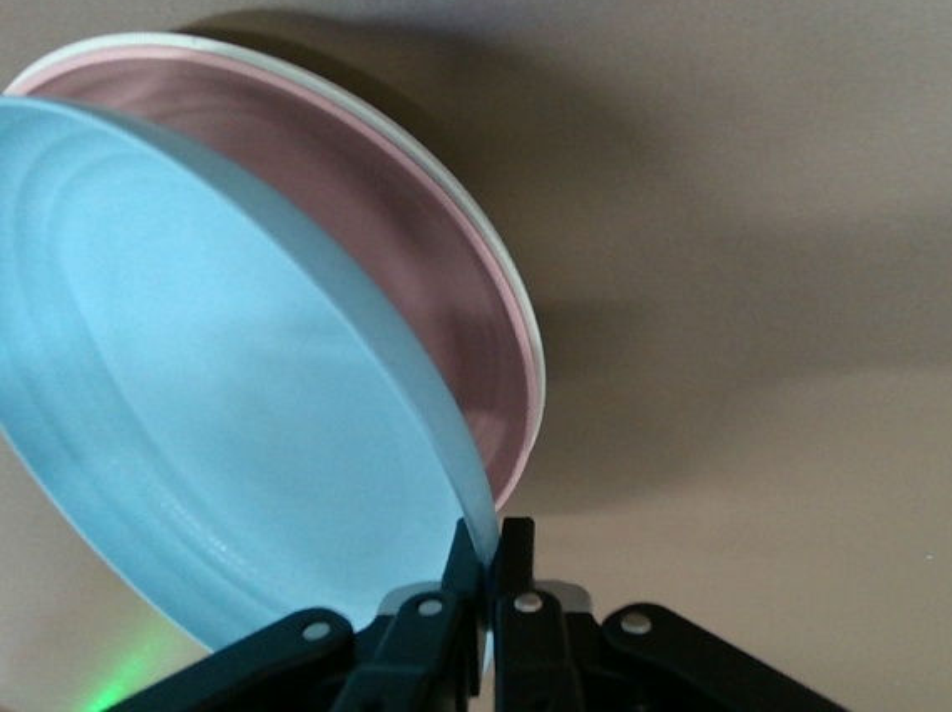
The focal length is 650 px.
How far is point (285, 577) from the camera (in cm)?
19.8
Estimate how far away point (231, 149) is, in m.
0.174
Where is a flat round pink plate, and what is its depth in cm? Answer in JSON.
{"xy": [427, 268], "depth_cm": 18.3}
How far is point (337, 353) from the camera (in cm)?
15.3
